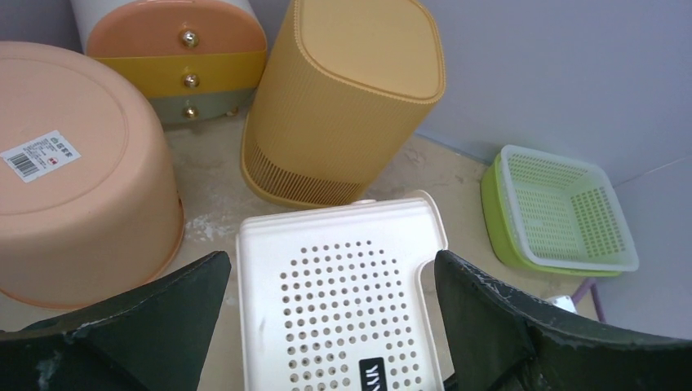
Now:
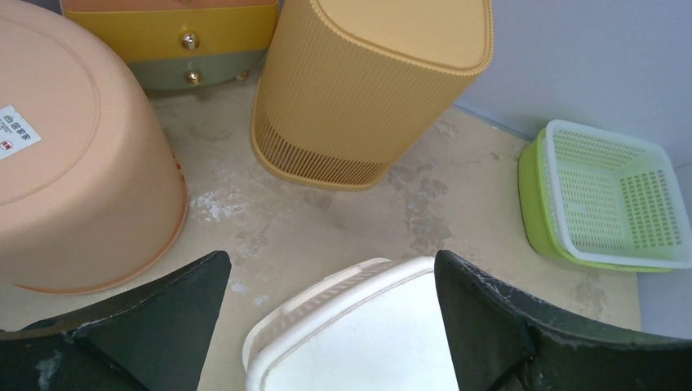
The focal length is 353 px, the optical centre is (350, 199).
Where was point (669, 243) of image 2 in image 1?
[616, 250]
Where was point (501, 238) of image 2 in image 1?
[470, 251]
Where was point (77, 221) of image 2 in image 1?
[107, 225]
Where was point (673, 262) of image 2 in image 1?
[619, 266]
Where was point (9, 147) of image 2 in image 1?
[55, 162]
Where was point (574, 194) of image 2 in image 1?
[532, 210]
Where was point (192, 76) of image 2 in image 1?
[190, 111]
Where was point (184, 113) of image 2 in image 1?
[179, 145]
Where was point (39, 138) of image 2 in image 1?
[79, 156]
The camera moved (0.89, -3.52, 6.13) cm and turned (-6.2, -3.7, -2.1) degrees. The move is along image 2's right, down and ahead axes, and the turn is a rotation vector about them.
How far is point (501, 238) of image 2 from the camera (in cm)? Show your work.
Match in image 1: (470, 251)
Lens distortion: small
With the camera's turn undone = (470, 251) rotated by (6.2, 3.7, 2.1) degrees = (493, 218)
Parallax in y = 218 - 238 = -20 px
Pixels from centre = 218 - 199 = 19 px
Depth = (focal length * move down - pixels from centre * move ahead) / parallax = (353 * (-3.52) - 19 * 6.13) / (-20) = (-1242.56 - 116.47) / (-20) = -1359.03 / (-20) = 68.0 cm
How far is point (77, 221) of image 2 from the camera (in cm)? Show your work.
Match in image 1: (107, 225)
Lens distortion: small
With the camera's turn undone = (107, 225) rotated by (6.2, 3.7, 2.1) degrees = (139, 178)
Parallax in x = 139 - 77 = 62 px
Pixels from centre = 139 - 350 = -211 px
Depth = (focal length * move right - pixels from centre * move ahead) / parallax = (353 * 0.89 - (-211) * 6.13) / 62 = (314.17 - (-1293.43)) / 62 = 1607.6 / 62 = 25.9 cm
